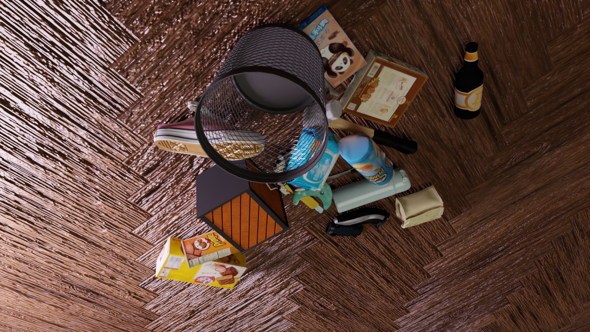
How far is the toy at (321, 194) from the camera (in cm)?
109.8
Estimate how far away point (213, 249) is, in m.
1.079
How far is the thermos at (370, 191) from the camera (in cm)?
112.7
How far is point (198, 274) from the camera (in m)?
1.171
